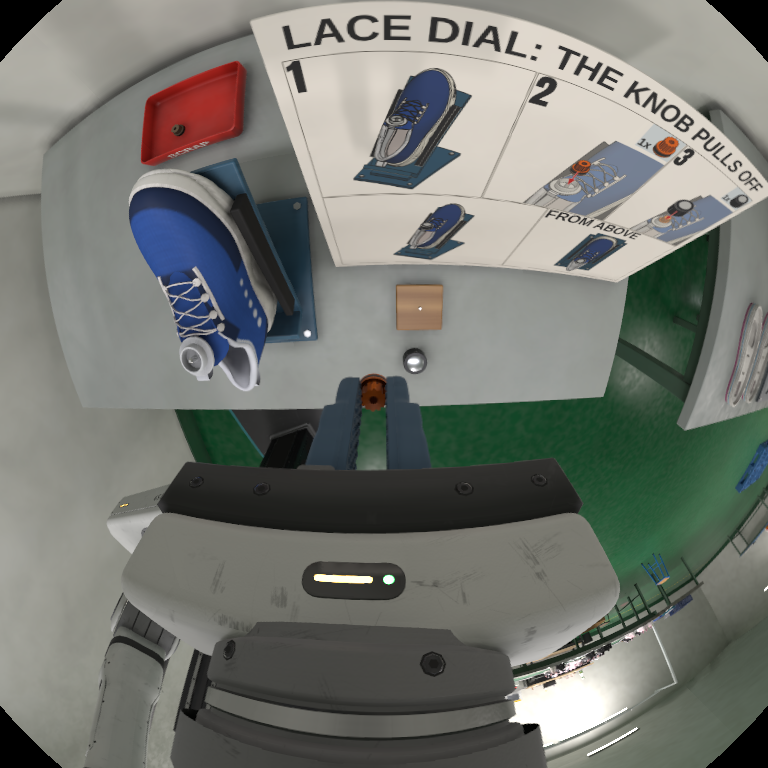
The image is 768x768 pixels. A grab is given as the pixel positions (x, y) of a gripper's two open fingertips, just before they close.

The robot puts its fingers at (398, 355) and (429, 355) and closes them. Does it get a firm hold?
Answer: Yes

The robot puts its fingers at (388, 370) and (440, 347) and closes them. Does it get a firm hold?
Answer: Yes

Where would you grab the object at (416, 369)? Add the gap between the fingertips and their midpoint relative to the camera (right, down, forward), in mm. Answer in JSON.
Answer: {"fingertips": [[395, 363], [432, 353]], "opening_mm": 52, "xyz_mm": [41, -34, 409]}

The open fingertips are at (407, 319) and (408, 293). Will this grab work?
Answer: No

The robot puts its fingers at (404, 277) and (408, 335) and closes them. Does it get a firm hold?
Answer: Yes

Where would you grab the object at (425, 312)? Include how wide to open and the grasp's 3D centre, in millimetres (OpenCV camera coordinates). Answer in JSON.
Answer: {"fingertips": [[415, 335], [423, 276]], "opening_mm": 79, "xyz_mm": [46, -99, 378]}

